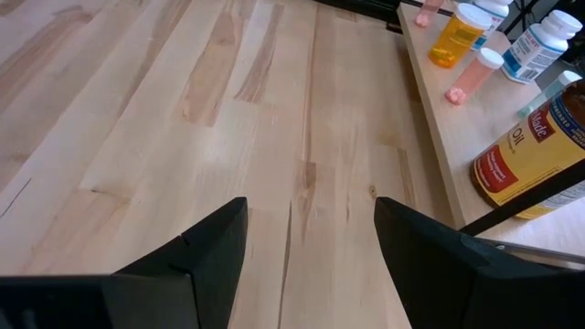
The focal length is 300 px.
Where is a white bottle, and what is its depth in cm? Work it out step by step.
Pixel: (541, 45)
Endpoints: (525, 31), (554, 60)
Size in the image = sqrt((554 - 525)^2 + (60 - 31)^2) = 41 px
Physical size: about 5.2 cm
Distance from the camera = focal length * physical size / size in the image = 300 * 5.2 / 41 = 38.0 cm
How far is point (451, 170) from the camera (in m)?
0.285
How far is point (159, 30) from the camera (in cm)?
37.5
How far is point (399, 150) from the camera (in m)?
0.350
